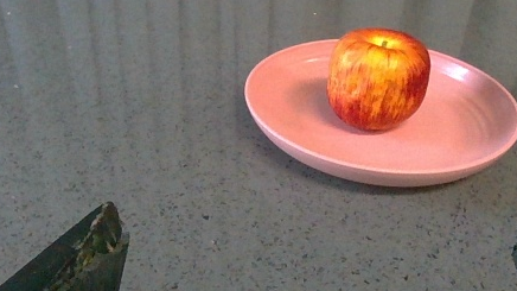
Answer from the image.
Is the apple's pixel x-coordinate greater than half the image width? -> yes
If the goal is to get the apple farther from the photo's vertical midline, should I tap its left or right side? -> left
